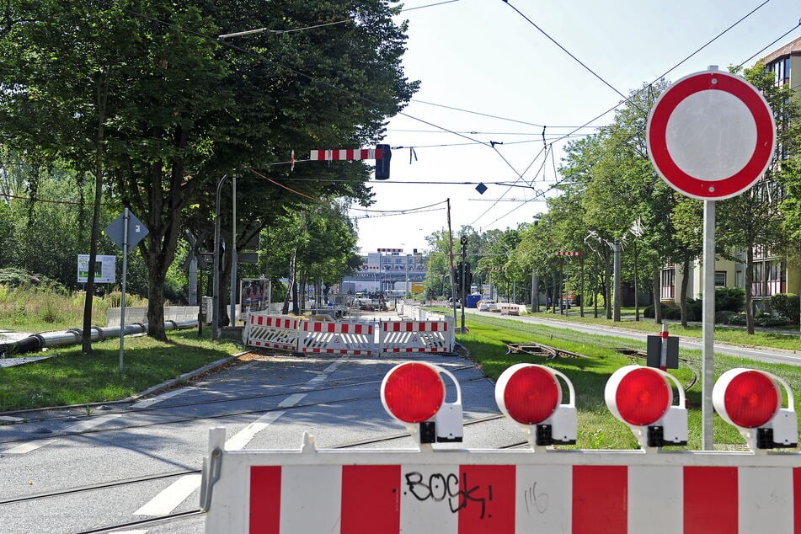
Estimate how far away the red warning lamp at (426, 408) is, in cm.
267.0
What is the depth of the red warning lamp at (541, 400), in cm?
272.9
